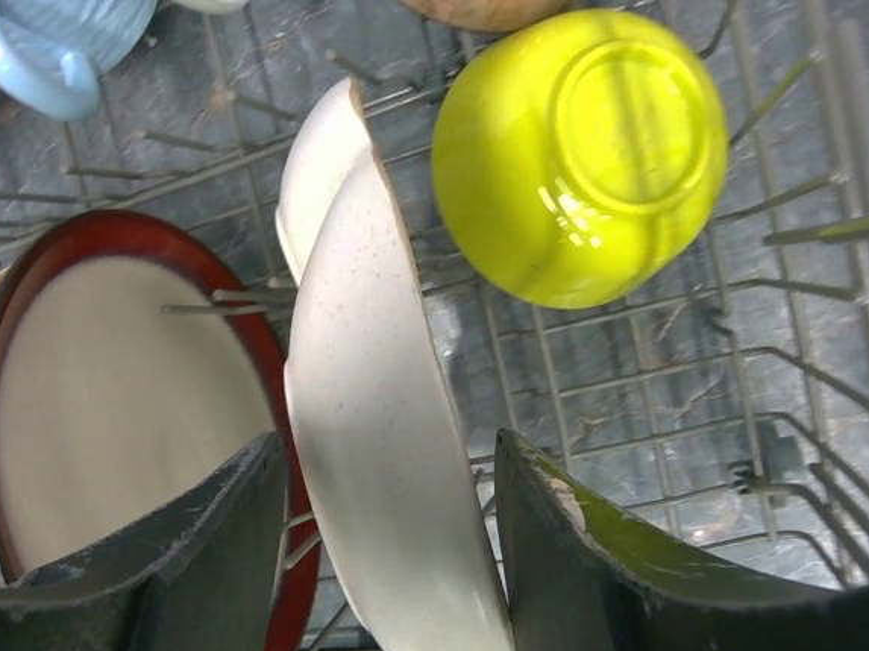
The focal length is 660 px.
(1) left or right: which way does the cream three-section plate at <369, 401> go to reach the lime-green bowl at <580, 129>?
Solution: right
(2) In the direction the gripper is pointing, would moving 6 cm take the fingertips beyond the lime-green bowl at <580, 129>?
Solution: No
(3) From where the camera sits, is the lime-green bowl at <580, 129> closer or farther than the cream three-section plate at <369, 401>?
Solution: farther
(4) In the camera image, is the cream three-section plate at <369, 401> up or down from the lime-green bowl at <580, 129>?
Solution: down
